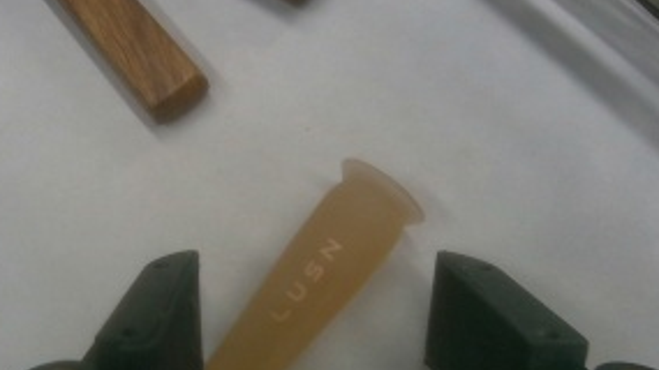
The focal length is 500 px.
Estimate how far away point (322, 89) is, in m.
0.123
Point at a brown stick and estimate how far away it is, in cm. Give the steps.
Pixel: (156, 68)
Edges: (102, 55), (149, 16)
Span in the image = √((149 - 102)² + (55 - 16)²) = 61 px
Physical span ≈ 1.4 cm
Distance = focal length · physical span / span in the image = 500 · 1.4 / 61 = 11.5 cm
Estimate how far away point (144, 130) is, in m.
0.125
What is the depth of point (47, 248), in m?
0.122
